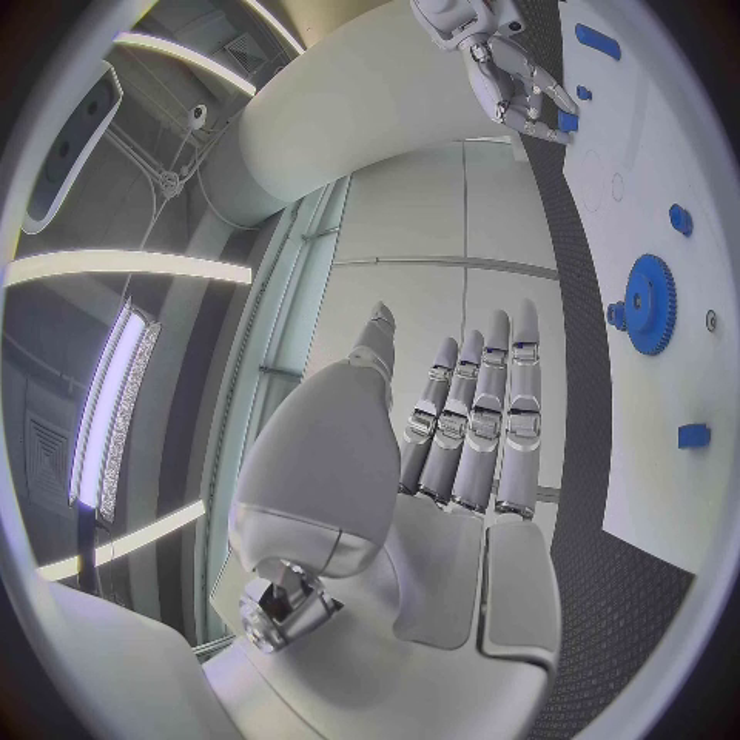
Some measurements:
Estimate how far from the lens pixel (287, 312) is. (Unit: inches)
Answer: 77.9 inches
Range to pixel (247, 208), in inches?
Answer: 58.2 inches
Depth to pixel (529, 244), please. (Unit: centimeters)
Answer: 86.0 centimeters
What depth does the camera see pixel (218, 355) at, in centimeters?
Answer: 157.5 centimeters
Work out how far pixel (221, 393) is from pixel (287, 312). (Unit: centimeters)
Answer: 89.9 centimeters
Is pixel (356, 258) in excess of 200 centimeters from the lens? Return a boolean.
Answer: false
